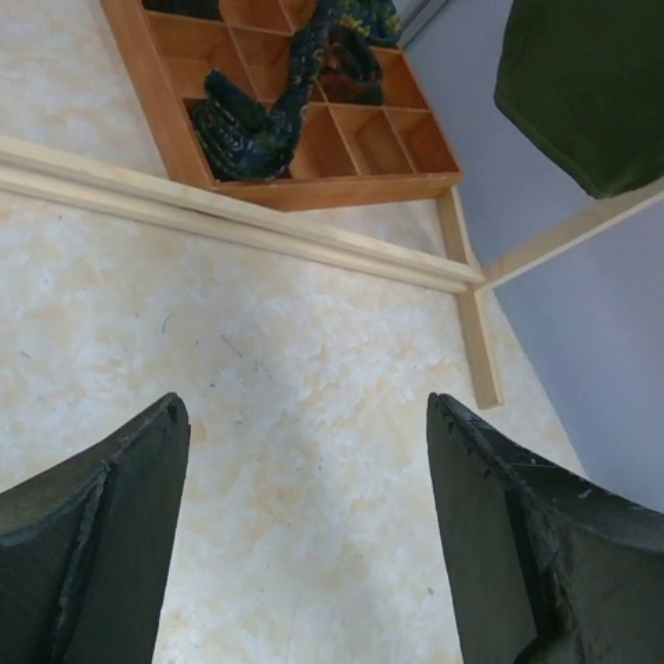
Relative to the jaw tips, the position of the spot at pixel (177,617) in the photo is lower.
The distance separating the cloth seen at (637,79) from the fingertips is 32.9 cm.
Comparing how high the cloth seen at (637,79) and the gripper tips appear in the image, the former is higher.
